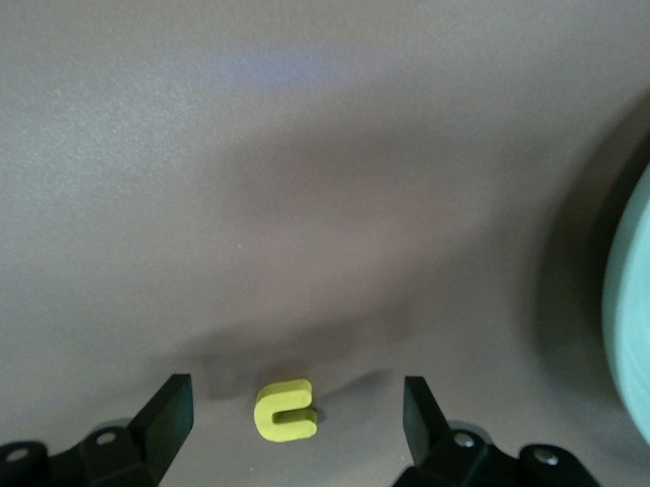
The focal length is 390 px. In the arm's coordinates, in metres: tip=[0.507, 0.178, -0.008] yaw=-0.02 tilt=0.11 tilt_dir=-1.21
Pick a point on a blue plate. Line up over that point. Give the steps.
Blue plate: at (626, 294)
Spot straight below the gripper: (301, 388)
Gap right in the image ≈ 0.109 m
Gap up in the image ≈ 0.048 m
Image right, in the arm's axes = (cos(yaw), sin(yaw)) = (cos(-0.02), sin(-0.02)) = (1.000, -0.020)
Image up, in the arm's axes = (-sin(yaw), cos(yaw)) = (0.020, 1.000)
Move = gap right × image right + gap up × image up = 0.109 × (1.000, -0.020) + 0.048 × (0.020, 1.000) = (0.110, 0.046) m
New position = tip + move = (0.507, 0.178) + (0.110, 0.046) = (0.617, 0.224) m
Length of the move = √(0.110² + 0.046²) = 0.119 m
Lined up before the move (within 0.02 m)? 0.119 ≥ 0.02, so no
